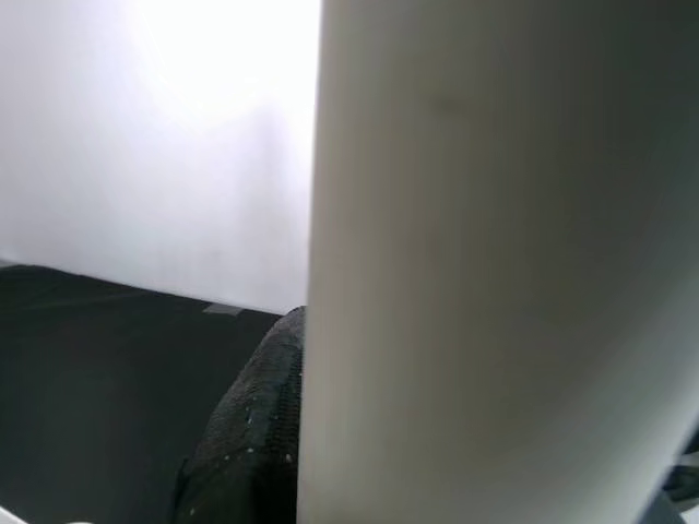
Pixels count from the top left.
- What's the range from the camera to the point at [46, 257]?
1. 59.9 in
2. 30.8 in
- 2
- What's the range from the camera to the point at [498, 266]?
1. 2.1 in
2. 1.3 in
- 1
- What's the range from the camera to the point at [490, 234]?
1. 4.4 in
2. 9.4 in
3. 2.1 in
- 3
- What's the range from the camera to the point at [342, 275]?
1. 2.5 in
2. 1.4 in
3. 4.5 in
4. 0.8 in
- 1
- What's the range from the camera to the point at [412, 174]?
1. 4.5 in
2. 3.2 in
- 2
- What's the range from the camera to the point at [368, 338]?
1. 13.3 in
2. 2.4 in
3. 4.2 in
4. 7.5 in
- 2
